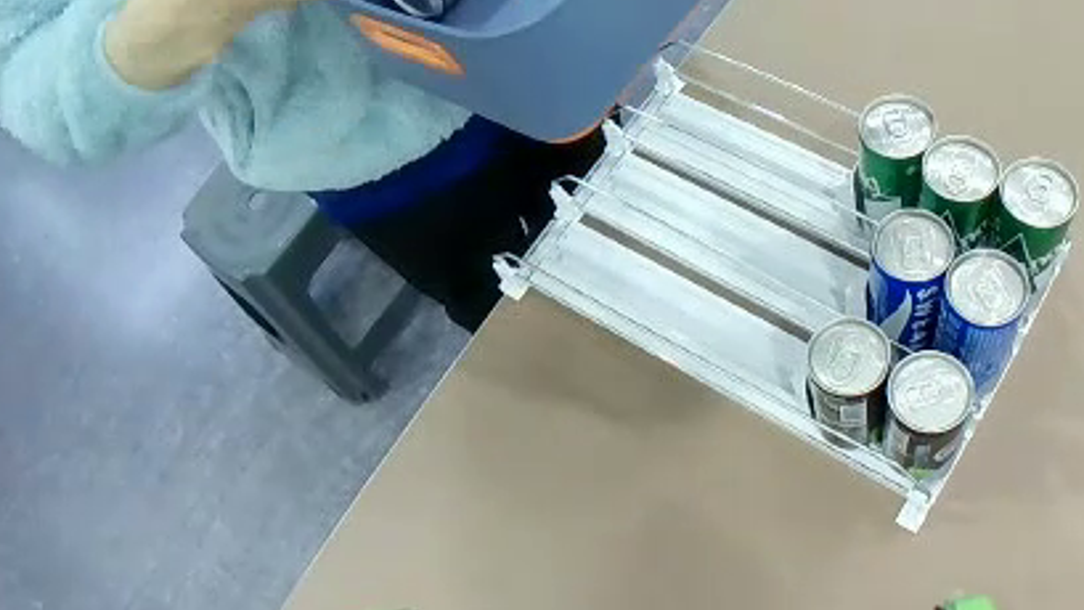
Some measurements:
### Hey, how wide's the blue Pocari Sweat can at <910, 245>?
0.045 m

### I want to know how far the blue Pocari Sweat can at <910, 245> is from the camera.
0.574 m

